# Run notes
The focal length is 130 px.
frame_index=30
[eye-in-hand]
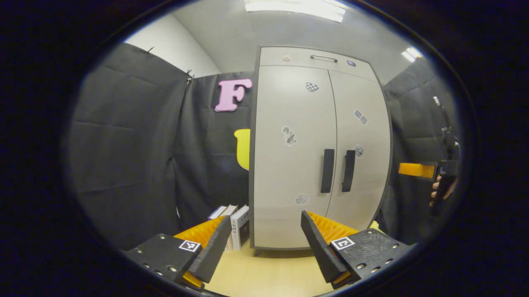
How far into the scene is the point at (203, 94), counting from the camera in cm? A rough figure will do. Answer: 71
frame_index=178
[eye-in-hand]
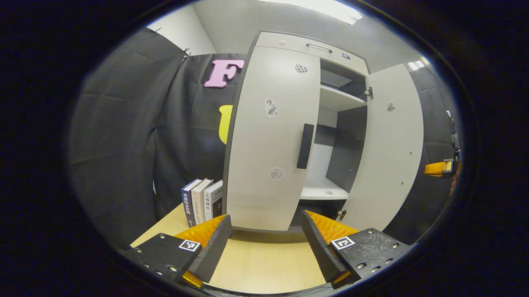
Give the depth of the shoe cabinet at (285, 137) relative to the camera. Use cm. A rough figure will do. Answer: 38
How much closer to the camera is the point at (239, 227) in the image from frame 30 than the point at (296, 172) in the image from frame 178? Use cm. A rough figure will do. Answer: 12
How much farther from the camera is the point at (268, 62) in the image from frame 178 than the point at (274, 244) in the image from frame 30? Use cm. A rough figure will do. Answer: 8
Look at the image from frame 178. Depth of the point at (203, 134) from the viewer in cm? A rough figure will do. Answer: 70
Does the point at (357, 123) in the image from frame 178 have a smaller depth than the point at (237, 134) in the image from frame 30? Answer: Yes.
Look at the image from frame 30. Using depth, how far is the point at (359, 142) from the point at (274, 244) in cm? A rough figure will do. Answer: 35
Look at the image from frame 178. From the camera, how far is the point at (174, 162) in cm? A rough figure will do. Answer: 70
